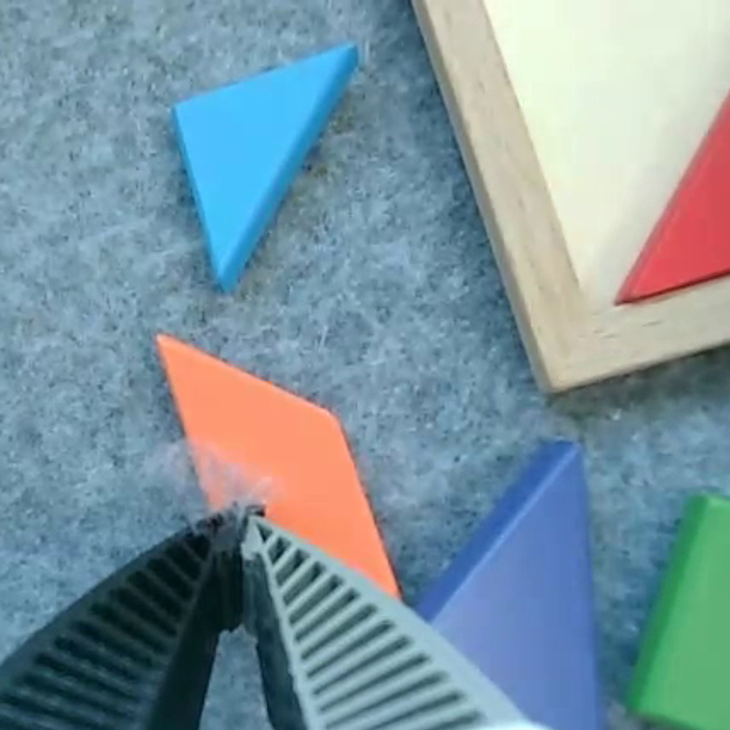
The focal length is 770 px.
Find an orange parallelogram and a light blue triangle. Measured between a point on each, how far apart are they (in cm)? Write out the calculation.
Orange parallelogram: at (262, 429), depth ≈ 12.8 cm
Light blue triangle: at (247, 135), depth ≈ 13.4 cm
Gap in the image plane ≈ 5.1 cm
Depth gap = 13.4 − 12.8 = 0.6 cm
Straight-line distance = √(gap in the image plane² + depth gap²) = √(5.1² + 0.6²) = 5.1 cm
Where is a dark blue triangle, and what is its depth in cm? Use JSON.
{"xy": [513, 603], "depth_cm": 11.6}
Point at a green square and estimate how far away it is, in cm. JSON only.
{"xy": [727, 659], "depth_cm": 11.3}
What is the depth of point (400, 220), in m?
0.137
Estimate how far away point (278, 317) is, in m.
0.139
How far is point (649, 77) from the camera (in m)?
0.130
